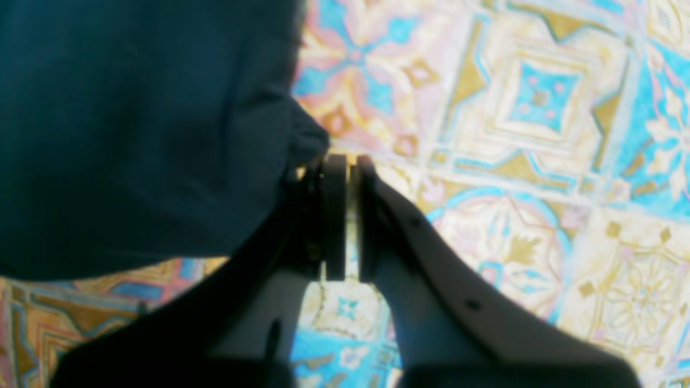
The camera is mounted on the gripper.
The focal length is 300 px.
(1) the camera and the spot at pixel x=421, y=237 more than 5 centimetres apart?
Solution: yes
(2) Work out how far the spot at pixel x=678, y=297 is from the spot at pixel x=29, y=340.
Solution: 33.3 centimetres
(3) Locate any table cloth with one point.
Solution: x=539, y=135
